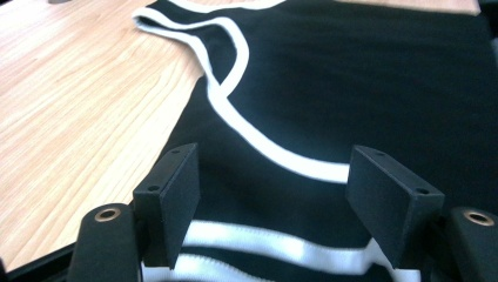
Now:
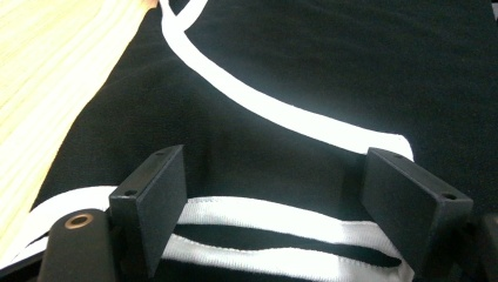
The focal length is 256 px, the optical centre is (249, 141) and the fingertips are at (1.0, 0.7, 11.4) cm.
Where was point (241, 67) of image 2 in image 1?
[273, 126]
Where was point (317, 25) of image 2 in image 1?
[340, 87]
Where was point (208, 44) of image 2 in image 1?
[246, 106]
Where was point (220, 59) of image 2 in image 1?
[255, 119]
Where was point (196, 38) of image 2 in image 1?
[236, 102]
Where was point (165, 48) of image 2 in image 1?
[210, 112]
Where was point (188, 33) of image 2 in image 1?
[230, 98]
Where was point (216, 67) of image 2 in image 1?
[252, 126]
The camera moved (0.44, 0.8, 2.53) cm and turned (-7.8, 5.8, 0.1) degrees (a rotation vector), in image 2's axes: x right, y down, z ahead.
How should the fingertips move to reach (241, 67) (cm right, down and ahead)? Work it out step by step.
Same point in image 1: (273, 126)
Lens distortion: small
With the camera's turn undone = (273, 126) rotated by (7.8, -5.8, -0.1) degrees = (247, 91)
Parallax in y = 91 - 67 = 24 px
Pixels from centre = 91 - 141 = -50 px
Depth = (focal length * move down - pixels from centre * move ahead) / parallax = (256 * 0.8 - (-50) * 2.53) / 24 = (204.8 - (-126.5)) / 24 = 331.3 / 24 = 13.8 cm
Right of the camera = (x - centre x) * depth / focal length = (241 - 249) * 13.8 / 256 = -0.4 cm
Down from the camera = (y - centre y) * depth / focal length = (67 - 141) * 13.8 / 256 = -4.0 cm
Offset = (right, down, depth) - fingertips = (-0.4, -4.0, 13.8) - (1.0, 0.7, 11.4) = (-1.4, -4.7, 2.4) cm
Would the fingertips close on that exact spot? no
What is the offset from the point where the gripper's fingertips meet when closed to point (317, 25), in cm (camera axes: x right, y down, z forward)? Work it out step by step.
Same point in image 1: (340, 87)
Lens distortion: small
With the camera's turn undone = (340, 87) rotated by (7.8, -5.8, -0.1) degrees = (314, 51)
Parallax in y = 51 - 25 = 26 px
Pixels from centre = 51 - 141 = -90 px
Depth = (focal length * move down - pixels from centre * move ahead) / parallax = (256 * 0.8 - (-90) * 2.53) / 26 = (204.8 - (-227.7)) / 26 = 432.5 / 26 = 16.6 cm
Right of the camera = (x - centre x) * depth / focal length = (317 - 249) * 16.6 / 256 = 4.4 cm
Down from the camera = (y - centre y) * depth / focal length = (25 - 141) * 16.6 / 256 = -7.5 cm
Offset = (right, down, depth) - fingertips = (4.4, -7.5, 16.6) - (1.0, 0.7, 11.4) = (3.4, -8.2, 5.2) cm
Would the fingertips close on that exact spot? no
